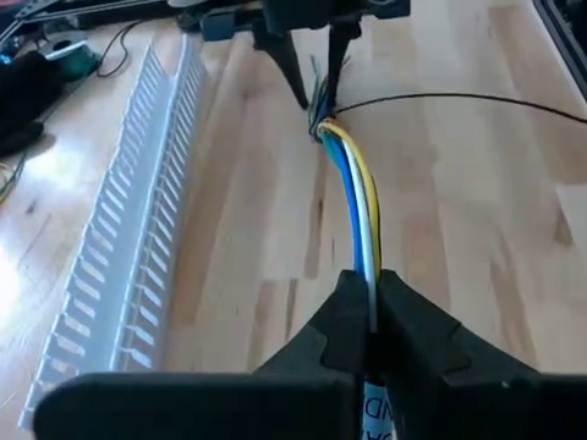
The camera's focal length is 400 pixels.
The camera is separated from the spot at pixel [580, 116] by 33.0cm.
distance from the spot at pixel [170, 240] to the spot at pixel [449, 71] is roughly 32.8cm
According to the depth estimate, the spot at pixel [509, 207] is 29.7cm from the camera.
